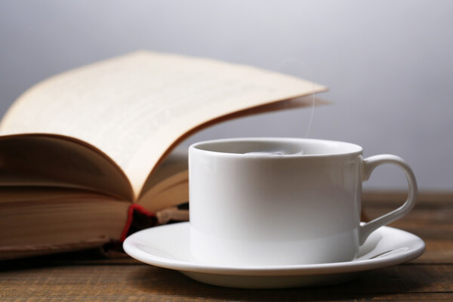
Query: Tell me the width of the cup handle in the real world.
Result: 29mm.
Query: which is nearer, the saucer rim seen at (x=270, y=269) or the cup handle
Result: The saucer rim.
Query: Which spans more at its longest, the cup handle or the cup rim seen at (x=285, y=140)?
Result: The cup rim.
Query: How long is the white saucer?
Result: 137mm.
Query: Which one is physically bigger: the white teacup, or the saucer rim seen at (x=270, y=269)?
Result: The saucer rim.
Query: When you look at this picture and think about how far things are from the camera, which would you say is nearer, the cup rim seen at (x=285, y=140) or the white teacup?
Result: The white teacup.
